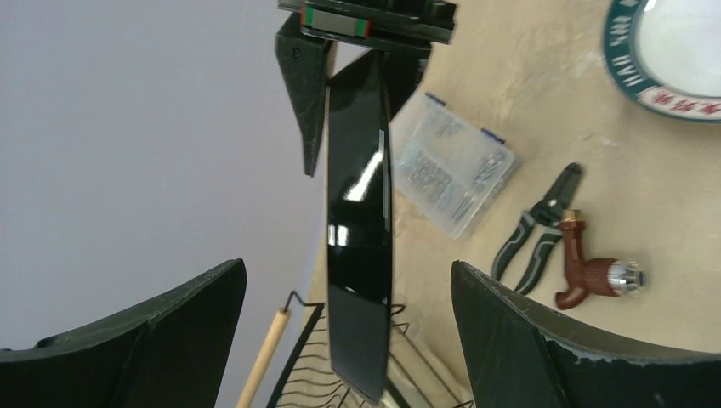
Seen from the camera, to align the gripper with the wooden handle at (281, 319), should I move the wooden handle at (281, 319) left or right?
a: right b: left
Answer: a
Which border of the image, right or left, is farther from the plate at (661, 33)?
a: left b: right
Answer: a
